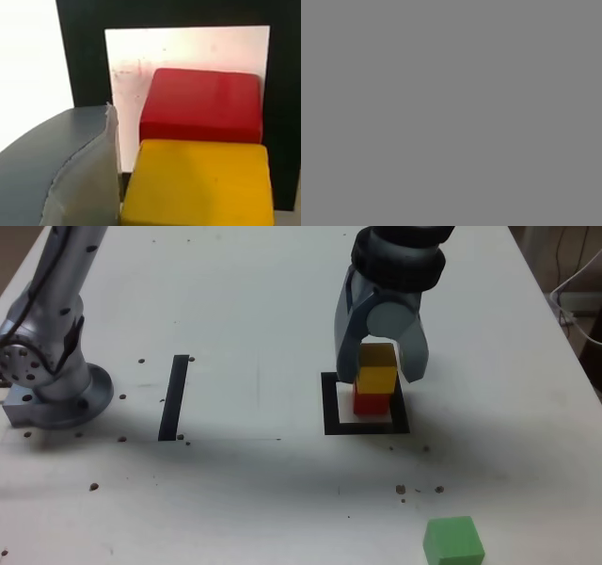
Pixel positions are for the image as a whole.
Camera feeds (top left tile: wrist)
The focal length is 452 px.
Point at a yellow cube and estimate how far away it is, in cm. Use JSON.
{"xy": [199, 211], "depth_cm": 12.0}
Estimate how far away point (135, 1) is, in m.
0.17
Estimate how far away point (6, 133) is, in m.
0.22
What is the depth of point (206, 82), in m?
0.17
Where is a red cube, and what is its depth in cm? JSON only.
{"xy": [202, 105], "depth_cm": 15.6}
